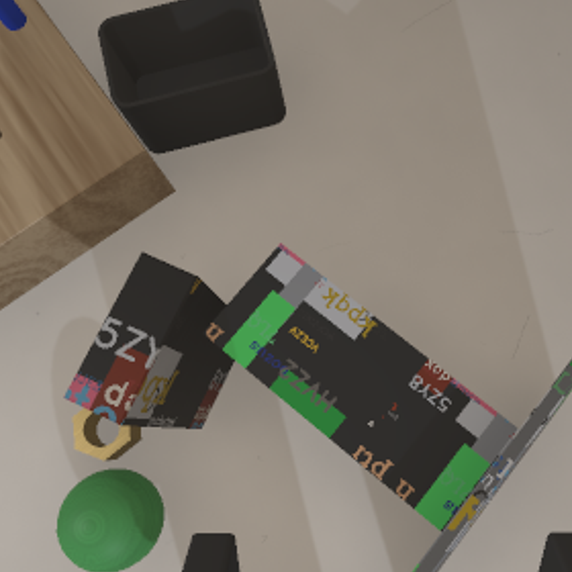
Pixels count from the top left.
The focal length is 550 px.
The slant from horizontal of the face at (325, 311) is 0 degrees.
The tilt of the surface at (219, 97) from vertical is 1 degree.
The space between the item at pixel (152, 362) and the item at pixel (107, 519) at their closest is 2.7 centimeters.
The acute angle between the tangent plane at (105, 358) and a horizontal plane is 0 degrees.
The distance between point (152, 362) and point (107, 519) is 8.3 centimeters.
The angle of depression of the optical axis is 73 degrees.
